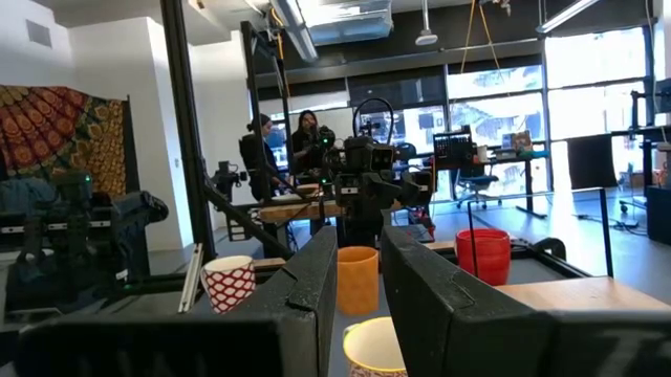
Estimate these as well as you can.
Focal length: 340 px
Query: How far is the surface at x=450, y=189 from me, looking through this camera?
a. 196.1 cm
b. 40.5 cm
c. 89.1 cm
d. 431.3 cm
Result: d
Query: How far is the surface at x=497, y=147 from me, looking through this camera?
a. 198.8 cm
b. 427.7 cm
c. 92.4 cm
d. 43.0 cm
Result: b
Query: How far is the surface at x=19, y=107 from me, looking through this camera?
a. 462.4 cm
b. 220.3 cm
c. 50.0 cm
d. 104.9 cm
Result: b
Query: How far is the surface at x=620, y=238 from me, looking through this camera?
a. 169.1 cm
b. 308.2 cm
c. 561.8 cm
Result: b
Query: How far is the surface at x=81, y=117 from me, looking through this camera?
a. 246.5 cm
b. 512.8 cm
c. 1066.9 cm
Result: a
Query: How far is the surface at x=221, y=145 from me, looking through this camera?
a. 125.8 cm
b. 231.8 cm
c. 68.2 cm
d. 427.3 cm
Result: d
